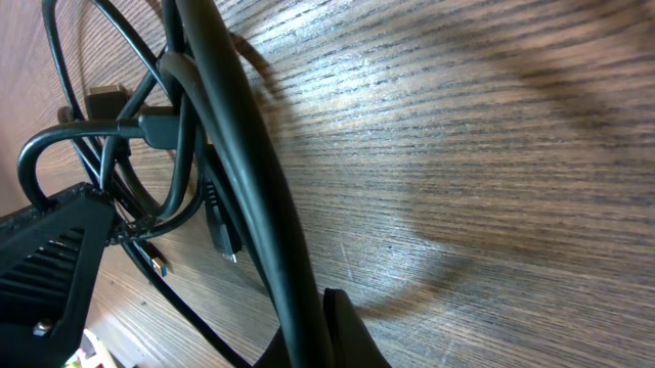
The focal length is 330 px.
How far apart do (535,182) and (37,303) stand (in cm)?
19.8

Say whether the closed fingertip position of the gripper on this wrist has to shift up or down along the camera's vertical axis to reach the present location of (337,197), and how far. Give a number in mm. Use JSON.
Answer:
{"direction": "up", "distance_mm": 30}

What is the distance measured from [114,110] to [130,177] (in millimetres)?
40

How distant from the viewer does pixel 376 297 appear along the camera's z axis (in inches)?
4.83

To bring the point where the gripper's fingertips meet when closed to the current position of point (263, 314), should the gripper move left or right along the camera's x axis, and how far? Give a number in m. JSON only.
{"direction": "left", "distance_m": 0.034}

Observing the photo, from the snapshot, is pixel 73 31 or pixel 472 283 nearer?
pixel 472 283

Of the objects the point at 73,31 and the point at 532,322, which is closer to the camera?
the point at 532,322

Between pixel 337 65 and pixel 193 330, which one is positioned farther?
pixel 193 330

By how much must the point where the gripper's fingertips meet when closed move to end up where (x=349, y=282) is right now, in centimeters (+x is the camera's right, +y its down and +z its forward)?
(1.0, 0.4, 3.4)

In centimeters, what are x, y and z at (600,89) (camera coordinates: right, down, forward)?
(5.2, -1.8, 6.2)

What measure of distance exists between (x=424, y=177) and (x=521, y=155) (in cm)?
2.5

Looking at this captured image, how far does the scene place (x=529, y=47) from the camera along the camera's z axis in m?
0.067

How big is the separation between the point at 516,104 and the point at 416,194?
0.035 meters

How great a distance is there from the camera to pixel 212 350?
26.5 cm

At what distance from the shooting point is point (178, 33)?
4.41 inches

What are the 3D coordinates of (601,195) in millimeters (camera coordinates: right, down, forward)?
(58, 3, 68)

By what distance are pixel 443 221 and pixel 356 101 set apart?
4.2 cm

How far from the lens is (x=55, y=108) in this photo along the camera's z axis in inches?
11.43

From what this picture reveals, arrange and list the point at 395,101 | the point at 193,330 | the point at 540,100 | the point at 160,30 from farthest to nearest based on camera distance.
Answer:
the point at 193,330 > the point at 160,30 > the point at 395,101 > the point at 540,100

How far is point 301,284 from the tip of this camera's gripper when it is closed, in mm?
46

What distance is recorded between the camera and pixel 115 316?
1.630 ft

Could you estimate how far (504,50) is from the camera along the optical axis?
6.9 centimetres

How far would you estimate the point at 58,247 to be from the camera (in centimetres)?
14.7

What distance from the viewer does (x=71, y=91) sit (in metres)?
0.233

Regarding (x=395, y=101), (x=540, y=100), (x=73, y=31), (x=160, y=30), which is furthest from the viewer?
(x=73, y=31)

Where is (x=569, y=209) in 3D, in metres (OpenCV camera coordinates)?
(0.054, 0.006, 0.073)

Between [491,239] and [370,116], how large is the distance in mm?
47
